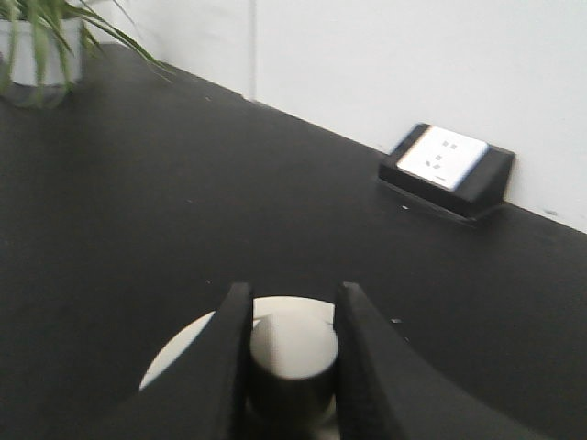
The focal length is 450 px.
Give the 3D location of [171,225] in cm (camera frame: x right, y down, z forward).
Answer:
(-13.6, 2.4, 50.9)

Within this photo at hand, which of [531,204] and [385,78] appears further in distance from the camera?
[385,78]

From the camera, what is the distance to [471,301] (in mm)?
418

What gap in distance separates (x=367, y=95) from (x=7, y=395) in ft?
2.045

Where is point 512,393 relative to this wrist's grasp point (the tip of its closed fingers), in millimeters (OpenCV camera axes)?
(162, 109, 207)

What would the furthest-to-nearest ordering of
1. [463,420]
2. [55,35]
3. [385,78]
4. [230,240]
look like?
[55,35], [385,78], [230,240], [463,420]

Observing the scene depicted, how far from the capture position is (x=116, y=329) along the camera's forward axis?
14.29 inches

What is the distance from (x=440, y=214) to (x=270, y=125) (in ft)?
1.265

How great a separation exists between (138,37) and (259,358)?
1.396 meters

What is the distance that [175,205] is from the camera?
0.550 metres

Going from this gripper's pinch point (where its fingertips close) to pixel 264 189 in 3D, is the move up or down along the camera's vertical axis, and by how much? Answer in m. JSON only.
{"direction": "up", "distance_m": 0.050}

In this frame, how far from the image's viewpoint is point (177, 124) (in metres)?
0.810

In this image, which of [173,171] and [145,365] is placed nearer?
[145,365]

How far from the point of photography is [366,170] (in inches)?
26.54

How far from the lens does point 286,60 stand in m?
0.869

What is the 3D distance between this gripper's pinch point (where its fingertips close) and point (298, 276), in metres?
0.320

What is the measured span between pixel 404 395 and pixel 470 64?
60.6cm

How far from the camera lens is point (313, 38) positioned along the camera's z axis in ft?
2.616

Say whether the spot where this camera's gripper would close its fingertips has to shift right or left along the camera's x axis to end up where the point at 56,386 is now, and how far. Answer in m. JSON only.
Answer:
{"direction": "left", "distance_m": 0.162}

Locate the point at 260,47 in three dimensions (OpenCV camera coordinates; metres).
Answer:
(-0.060, -0.320, 0.917)

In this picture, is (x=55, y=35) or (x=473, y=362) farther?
(x=55, y=35)

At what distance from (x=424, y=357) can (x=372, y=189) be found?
0.298 m

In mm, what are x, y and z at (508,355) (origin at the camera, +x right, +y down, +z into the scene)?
(175, 122, 360)

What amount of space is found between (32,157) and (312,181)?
405 millimetres

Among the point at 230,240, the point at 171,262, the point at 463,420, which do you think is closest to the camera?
the point at 463,420

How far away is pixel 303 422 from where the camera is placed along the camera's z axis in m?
0.101

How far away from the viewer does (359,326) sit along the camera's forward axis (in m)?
0.093
